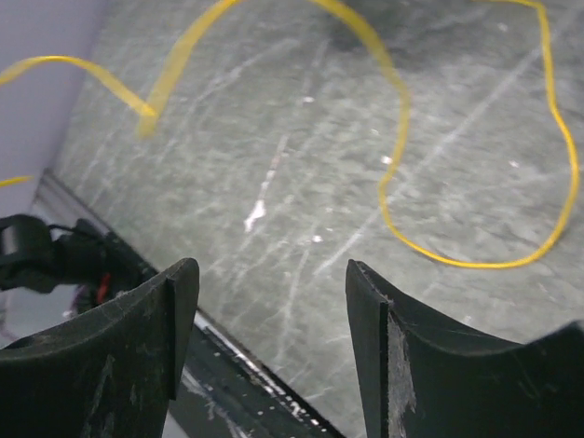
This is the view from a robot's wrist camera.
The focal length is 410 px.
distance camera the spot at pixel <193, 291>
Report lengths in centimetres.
13.3 cm
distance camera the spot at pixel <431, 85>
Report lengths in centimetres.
33.3 cm
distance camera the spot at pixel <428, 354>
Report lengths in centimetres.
6.1 cm
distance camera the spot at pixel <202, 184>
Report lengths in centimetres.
48.4 cm
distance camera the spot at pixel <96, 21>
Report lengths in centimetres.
71.4 cm
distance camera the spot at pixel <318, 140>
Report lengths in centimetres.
39.3 cm
